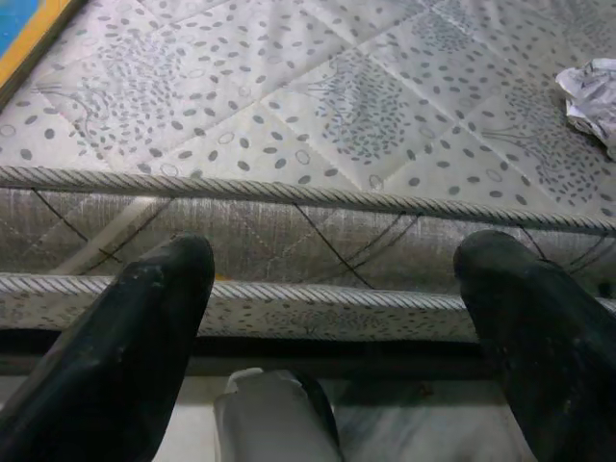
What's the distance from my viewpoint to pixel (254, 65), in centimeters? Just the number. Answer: 27.3
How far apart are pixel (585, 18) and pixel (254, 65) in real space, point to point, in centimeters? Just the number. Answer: 33.7
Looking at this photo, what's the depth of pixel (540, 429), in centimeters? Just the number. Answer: 6.8
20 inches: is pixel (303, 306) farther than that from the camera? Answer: no
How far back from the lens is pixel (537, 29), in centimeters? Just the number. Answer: 35.3
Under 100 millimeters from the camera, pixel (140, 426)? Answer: yes
